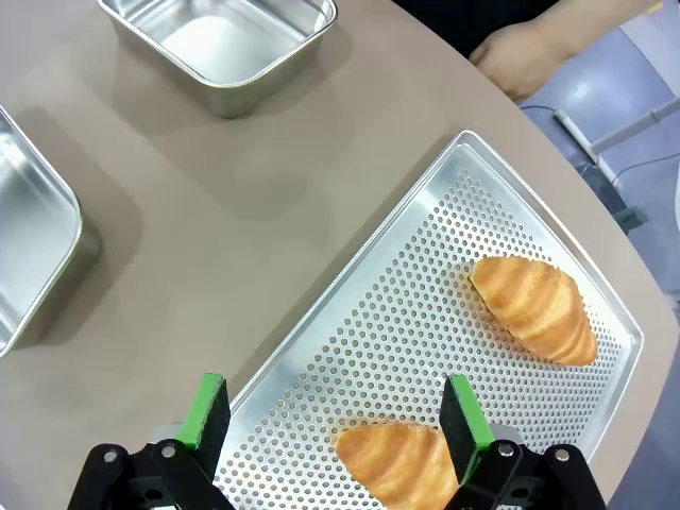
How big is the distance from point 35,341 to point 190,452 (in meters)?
0.218

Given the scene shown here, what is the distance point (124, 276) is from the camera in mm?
241

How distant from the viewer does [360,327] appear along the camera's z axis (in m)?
0.269

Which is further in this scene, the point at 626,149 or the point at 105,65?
the point at 626,149

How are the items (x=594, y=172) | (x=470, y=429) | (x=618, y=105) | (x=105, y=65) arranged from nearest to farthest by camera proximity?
(x=470, y=429) < (x=105, y=65) < (x=594, y=172) < (x=618, y=105)

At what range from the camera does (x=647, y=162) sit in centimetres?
159.9

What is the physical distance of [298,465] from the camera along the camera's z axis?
0.245 metres

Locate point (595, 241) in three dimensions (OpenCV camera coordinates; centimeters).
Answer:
(26.1, -2.1, 33.5)

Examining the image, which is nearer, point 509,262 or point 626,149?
point 509,262

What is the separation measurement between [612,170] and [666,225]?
22.04 inches

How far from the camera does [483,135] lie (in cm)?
32.0

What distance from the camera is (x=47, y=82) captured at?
0.243m

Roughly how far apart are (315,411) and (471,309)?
14.2 centimetres

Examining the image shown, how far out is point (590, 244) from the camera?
0.332 metres

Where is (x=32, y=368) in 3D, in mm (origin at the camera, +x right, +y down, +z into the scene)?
(-231, 79, 214)

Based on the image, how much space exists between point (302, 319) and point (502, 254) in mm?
175

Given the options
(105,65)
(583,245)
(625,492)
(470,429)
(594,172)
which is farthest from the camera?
(625,492)

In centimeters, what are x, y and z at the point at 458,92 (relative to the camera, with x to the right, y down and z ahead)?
(10.9, -15.7, 32.2)

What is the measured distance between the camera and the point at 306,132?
0.285 meters

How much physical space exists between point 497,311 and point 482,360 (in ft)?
0.147

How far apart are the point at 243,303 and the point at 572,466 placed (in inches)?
8.71

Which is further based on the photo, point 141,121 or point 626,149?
point 626,149

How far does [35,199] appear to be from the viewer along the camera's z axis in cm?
22.9
